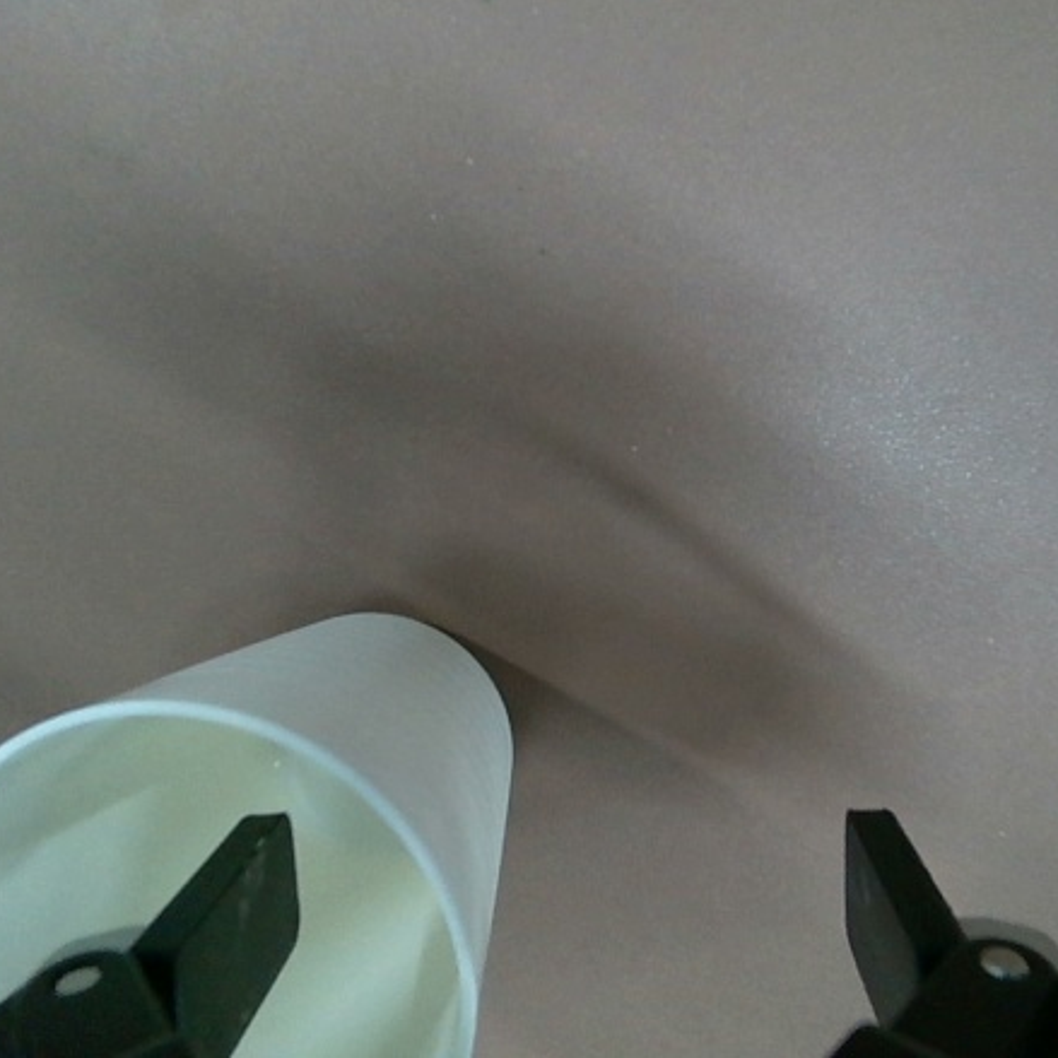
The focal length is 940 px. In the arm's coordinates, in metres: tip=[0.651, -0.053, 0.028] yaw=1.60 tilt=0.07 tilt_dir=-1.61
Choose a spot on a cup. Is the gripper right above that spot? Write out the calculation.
Cup: pixel (360, 726)
Where the gripper would land: (586, 758)
Error right in the image ≈ -0.023 m
Error up in the image ≈ 0.032 m
Image right, in the arm's axes = (cos(yaw), sin(yaw)) = (cos(1.60), sin(1.60)) = (-0.029, 1.000)
Image up, in the arm's axes = (-sin(yaw), cos(yaw)) = (-1.000, -0.029)
Move = error right × image right + error up × image up = -0.023 × (-0.029, 1.000) + 0.032 × (-1.000, -0.029) = (-0.031, -0.024) m
Target = tip + move = (0.651, -0.053) + (-0.031, -0.024) = (0.620, -0.077) m
Distance to move = √((-0.031)² + (-0.024)²) = 0.039 m
Lined up (within 0.02 m)? 0.039 ≥ 0.02, so no
